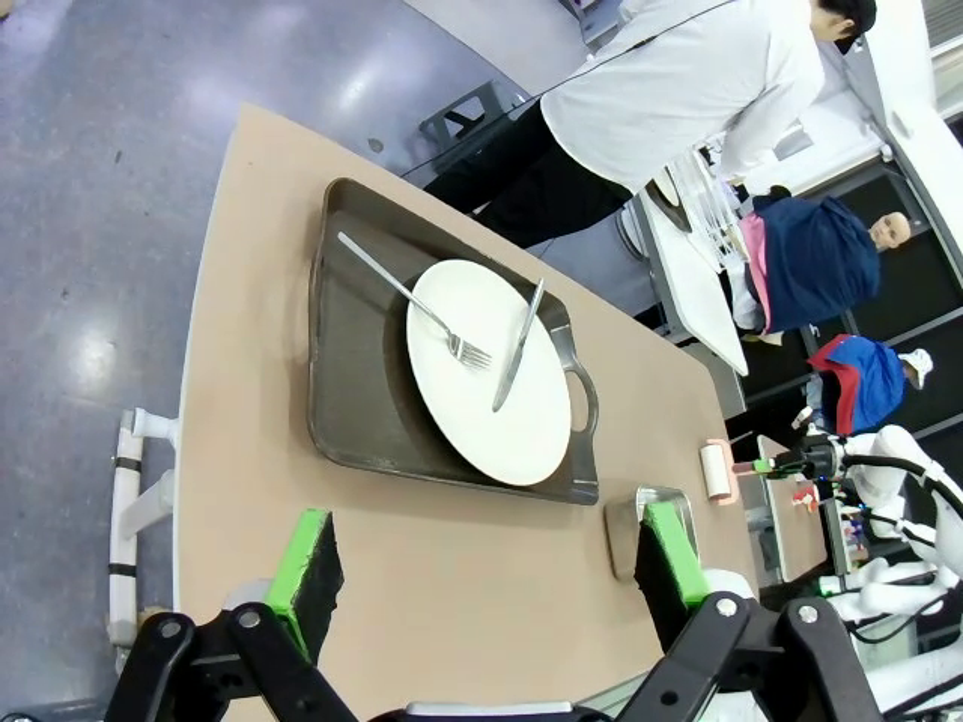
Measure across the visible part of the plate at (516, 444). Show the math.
Actual size ≈ 25.1 cm
Edge pixels: (438, 263), (538, 480)
Size in pixels = √((538 − 438)² + (480 − 263)²) = 239 px
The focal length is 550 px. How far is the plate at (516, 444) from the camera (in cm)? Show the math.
Depth = focal length × actual size ÷ size in pixels = 550 × 25.1 ÷ 239 = 57.8 cm
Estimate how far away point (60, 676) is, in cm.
69.6
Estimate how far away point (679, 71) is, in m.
0.92
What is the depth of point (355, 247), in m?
0.49
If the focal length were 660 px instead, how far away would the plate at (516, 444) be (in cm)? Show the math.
Depth = focal length × actual size ÷ size in pixels = 660 × 25.1 ÷ 239 = 69.3 cm
